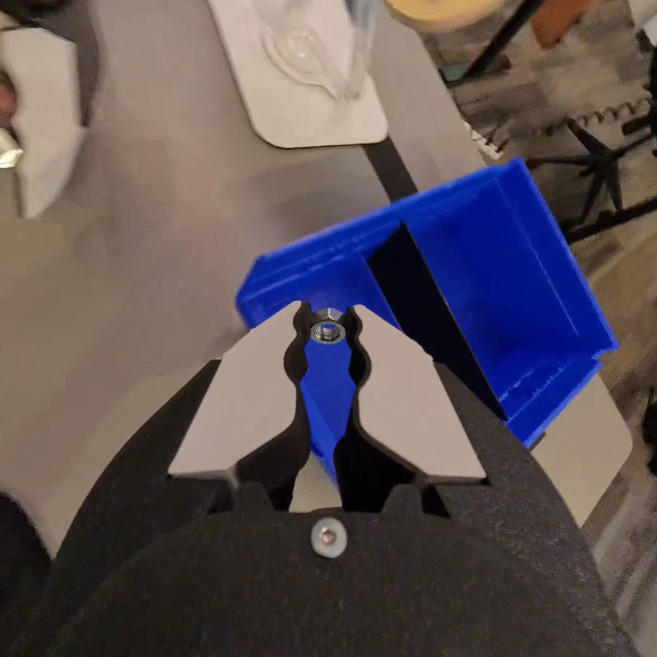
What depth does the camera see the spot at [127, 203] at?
25.6 centimeters.
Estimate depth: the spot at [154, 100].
27.9 centimeters.
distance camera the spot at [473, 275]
37.5 centimeters.
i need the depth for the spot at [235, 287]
27.5 centimeters.
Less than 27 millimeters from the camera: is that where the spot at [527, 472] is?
No.
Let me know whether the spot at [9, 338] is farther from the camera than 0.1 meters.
Yes.
